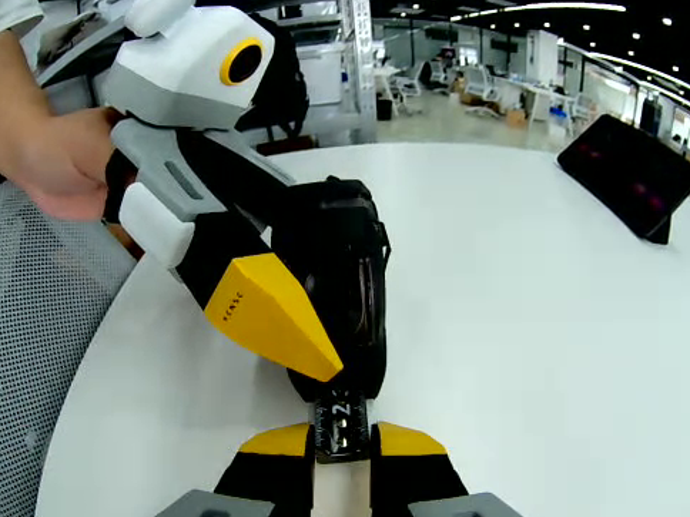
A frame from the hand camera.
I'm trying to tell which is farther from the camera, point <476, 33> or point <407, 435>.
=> point <476, 33>
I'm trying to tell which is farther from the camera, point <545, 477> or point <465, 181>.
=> point <465, 181>
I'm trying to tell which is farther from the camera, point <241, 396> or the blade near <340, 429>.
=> point <241, 396>
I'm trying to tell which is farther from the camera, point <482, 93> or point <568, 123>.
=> point <482, 93>
